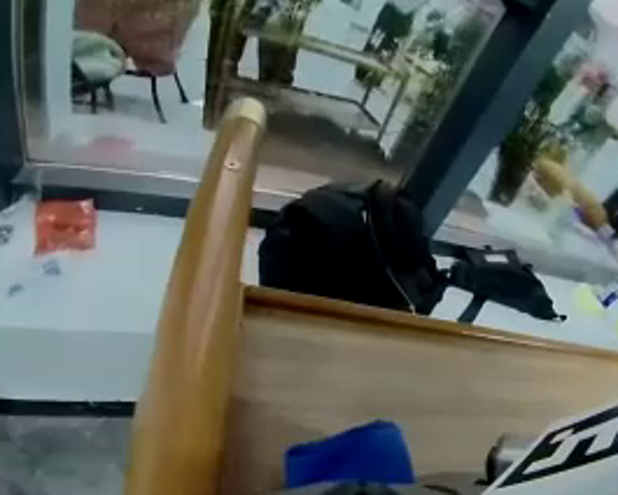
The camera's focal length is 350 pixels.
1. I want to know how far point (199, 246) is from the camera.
13.5 cm
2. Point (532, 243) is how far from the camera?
114.1 cm
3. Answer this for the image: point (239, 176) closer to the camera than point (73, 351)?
yep
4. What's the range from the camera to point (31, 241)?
57.9 cm
